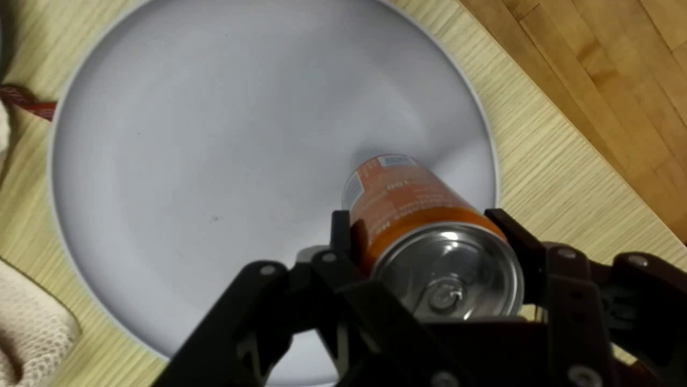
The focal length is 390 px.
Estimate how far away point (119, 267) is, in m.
0.253
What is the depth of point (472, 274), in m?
0.134
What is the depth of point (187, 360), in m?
0.082
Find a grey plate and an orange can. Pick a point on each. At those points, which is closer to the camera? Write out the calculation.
Grey plate: at (215, 134), depth ≈ 23.4 cm
Orange can: at (424, 213), depth ≈ 13.3 cm
Compare the depths: 13.3 < 23.4
Answer: orange can
